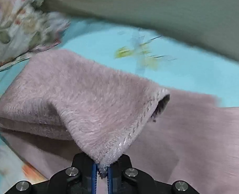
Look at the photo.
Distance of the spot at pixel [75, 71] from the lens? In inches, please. 6.5
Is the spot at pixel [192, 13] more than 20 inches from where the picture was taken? No
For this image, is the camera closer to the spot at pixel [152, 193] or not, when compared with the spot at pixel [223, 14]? Yes
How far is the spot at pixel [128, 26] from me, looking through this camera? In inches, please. 11.2
